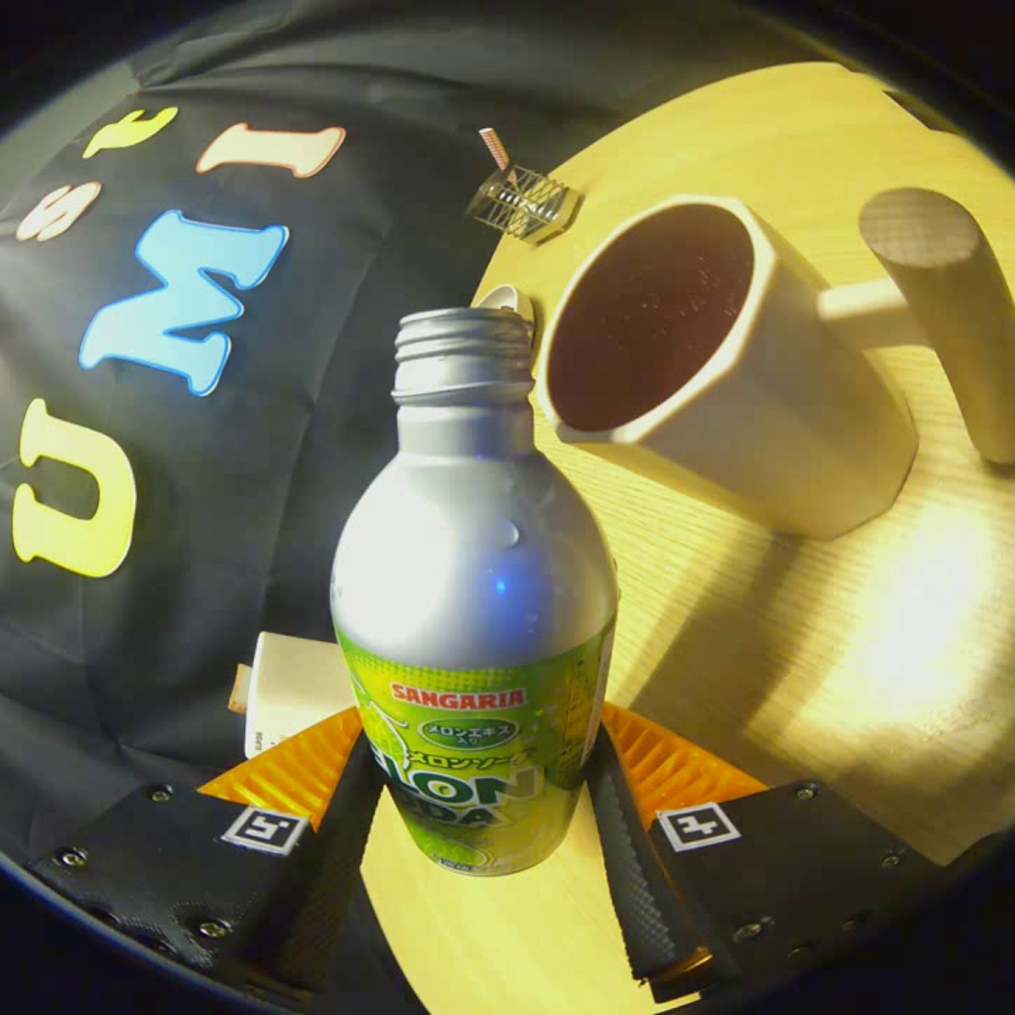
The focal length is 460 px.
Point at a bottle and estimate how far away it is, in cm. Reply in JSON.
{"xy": [472, 592], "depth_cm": 7.8}
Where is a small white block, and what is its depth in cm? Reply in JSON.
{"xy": [289, 691], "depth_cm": 43.6}
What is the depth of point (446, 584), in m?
0.08
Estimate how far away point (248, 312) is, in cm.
57.1
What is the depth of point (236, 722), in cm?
73.5
